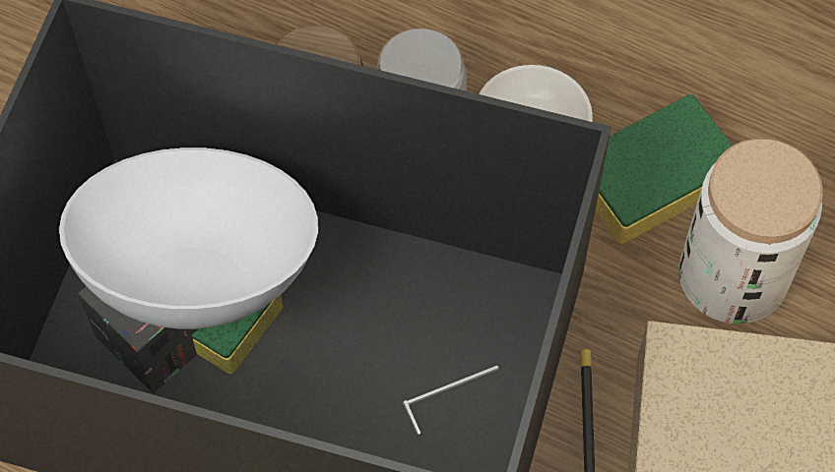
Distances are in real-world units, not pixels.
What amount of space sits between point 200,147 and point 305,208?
0.14m

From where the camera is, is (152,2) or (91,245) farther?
(152,2)

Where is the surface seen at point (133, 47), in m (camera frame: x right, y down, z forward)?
(-0.195, -0.129, 1.166)

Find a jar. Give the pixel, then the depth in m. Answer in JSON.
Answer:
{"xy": [750, 230], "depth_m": 1.141}

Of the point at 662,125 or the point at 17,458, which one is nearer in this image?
the point at 17,458

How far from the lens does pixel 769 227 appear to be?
44.94 inches

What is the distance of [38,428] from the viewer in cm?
111.9

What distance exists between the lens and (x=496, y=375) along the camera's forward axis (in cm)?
124.6

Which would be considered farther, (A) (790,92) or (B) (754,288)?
(A) (790,92)

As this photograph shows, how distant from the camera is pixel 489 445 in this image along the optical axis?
4.007 ft

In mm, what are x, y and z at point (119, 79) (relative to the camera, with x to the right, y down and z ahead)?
(-212, -112, 1212)

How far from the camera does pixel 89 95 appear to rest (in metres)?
1.24

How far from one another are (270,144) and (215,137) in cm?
4.5

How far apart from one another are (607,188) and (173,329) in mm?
341

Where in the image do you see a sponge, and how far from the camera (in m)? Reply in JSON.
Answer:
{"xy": [658, 167], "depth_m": 1.288}

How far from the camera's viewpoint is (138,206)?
1.20 m

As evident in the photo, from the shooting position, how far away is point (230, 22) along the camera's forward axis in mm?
1391

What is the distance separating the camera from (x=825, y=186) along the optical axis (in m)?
1.32

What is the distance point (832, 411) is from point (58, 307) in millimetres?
567
